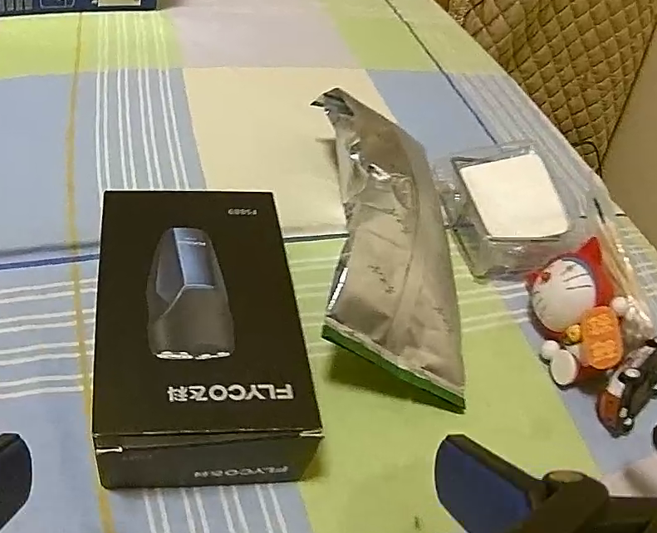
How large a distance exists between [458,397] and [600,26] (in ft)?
2.451

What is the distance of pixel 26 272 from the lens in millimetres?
272

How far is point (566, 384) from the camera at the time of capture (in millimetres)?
305

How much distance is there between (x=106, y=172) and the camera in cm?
33.0

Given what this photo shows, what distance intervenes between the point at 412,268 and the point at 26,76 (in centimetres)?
29.2

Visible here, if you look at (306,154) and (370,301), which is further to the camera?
(306,154)

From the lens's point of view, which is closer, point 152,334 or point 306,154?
point 152,334

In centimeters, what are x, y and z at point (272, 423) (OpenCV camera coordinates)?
(-1.8, 5.3, 20.3)

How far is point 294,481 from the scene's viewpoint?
0.235 meters

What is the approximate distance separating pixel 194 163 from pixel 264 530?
216mm

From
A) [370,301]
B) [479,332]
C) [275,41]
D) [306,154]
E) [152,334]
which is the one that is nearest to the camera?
[152,334]

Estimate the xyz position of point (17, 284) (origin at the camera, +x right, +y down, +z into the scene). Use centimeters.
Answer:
(-14.5, 0.8, 26.5)

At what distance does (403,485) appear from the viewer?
0.807 feet

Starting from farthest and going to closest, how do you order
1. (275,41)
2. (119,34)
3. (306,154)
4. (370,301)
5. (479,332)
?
(275,41)
(119,34)
(306,154)
(479,332)
(370,301)

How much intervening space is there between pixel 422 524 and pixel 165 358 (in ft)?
0.404

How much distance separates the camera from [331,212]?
351 millimetres

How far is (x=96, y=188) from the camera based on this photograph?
319 mm

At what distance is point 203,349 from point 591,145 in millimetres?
908

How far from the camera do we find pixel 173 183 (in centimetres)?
33.5

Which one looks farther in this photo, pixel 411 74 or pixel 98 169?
pixel 411 74

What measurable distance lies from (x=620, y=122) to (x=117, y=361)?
983mm

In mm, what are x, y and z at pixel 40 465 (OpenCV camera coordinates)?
(-109, 77, 212)

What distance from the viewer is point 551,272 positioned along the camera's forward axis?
0.310 m
